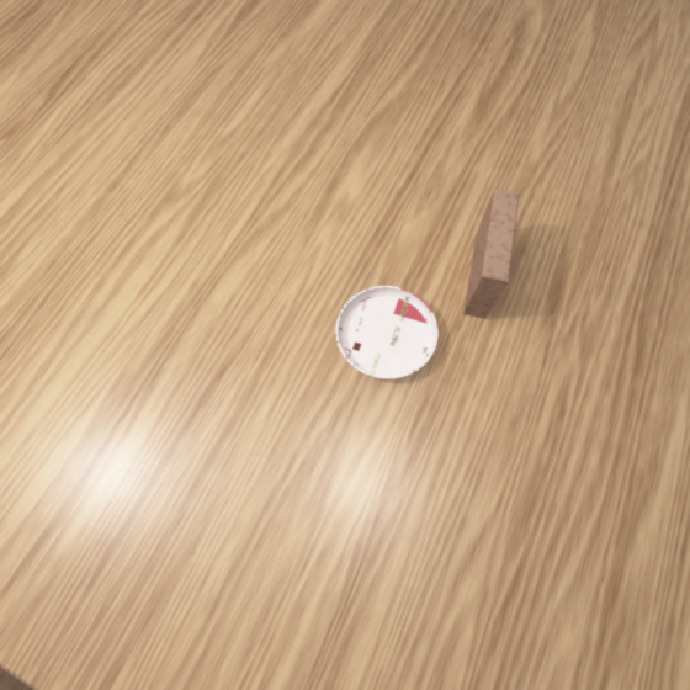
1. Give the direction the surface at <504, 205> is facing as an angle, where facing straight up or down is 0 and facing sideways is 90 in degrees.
0
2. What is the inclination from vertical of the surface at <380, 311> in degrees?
90
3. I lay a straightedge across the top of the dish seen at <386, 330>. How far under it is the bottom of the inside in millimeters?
7
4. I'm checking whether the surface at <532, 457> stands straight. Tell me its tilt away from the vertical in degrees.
90
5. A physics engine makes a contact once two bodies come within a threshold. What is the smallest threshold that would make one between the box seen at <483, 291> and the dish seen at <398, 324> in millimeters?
21
